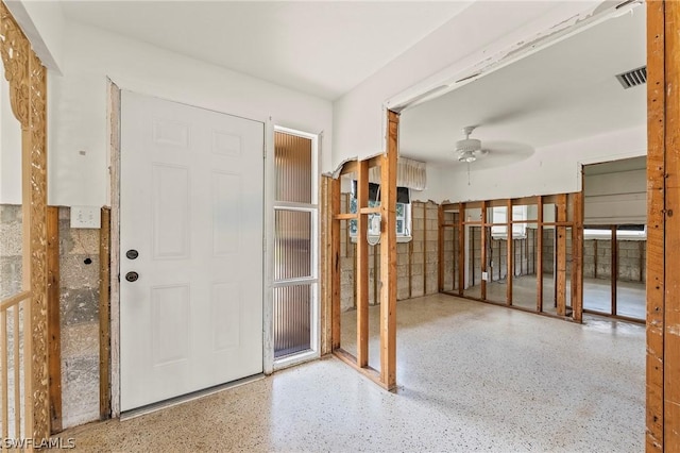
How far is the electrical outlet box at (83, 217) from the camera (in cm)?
174.4
